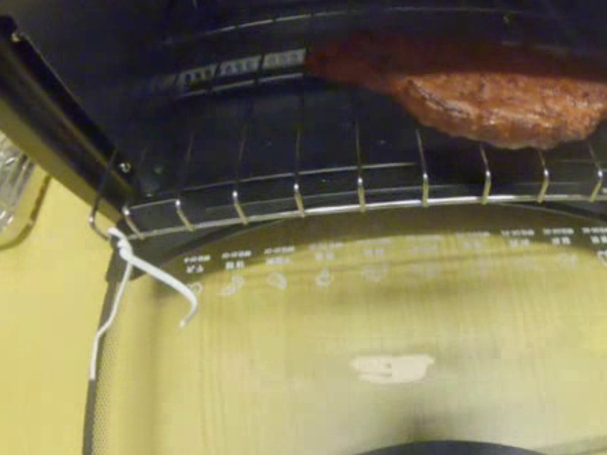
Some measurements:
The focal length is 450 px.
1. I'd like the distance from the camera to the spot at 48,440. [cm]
approx. 18.9 centimeters
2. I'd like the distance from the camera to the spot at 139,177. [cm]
approx. 18.9 centimeters
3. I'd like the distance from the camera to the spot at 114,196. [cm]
approx. 18.5 centimeters
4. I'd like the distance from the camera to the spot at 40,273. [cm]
approx. 25.8 centimeters
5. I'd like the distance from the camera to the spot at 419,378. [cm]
approx. 16.5 centimeters
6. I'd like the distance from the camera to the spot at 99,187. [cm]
approx. 17.5 centimeters
